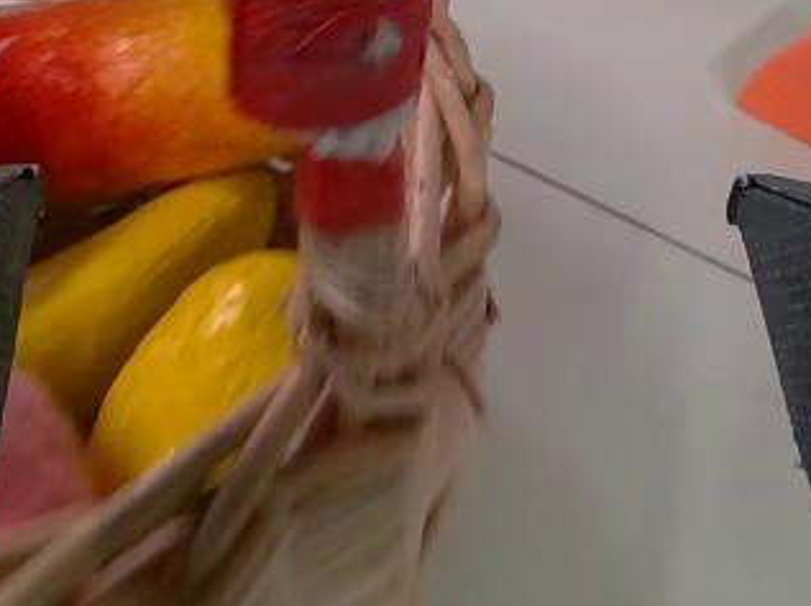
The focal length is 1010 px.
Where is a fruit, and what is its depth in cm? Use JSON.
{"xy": [95, 90], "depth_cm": 22.5}
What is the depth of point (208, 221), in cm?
22.3
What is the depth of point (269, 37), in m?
0.09
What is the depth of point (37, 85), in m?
0.23
